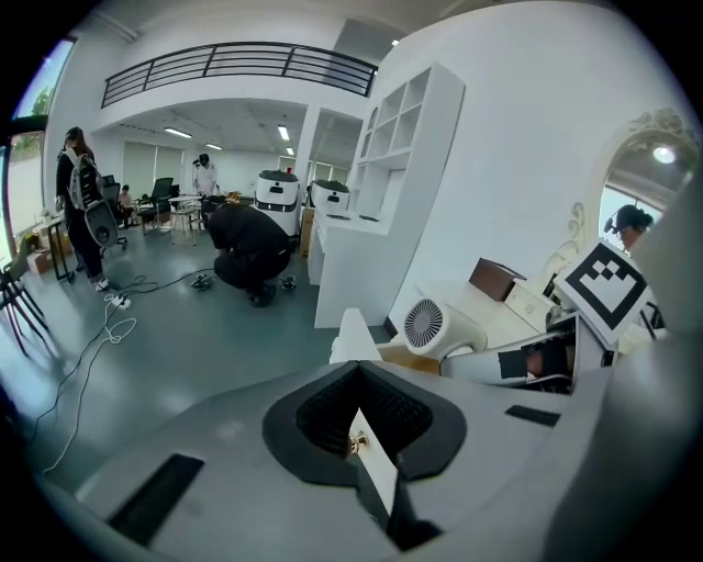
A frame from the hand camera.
Between the surface at 307,131 and the surface at 234,341, the more distant from the lens is the surface at 307,131.
The camera sees the surface at 207,339 at a depth of 0.807 m.
Ranking the surface at 404,170 and the surface at 319,130 by depth, the farther comes out as the surface at 319,130.
The depth of the surface at 395,307 exceeds that of the surface at 256,325 by 0.217 m.
Measured in 3D, the distance from the surface at 319,130 to the surface at 207,339 is 4.151 m.
